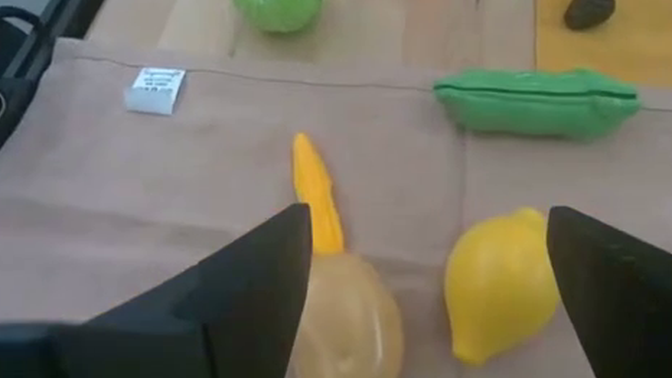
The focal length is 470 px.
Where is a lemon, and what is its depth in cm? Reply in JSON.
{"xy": [502, 286], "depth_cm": 16.5}
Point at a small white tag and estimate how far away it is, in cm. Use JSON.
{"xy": [156, 91], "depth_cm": 25.1}
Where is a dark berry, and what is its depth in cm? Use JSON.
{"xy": [591, 3], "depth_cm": 26.2}
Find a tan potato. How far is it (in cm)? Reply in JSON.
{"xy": [348, 331], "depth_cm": 16.1}
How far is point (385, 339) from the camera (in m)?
0.163
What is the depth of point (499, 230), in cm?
18.2
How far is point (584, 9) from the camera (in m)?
0.263
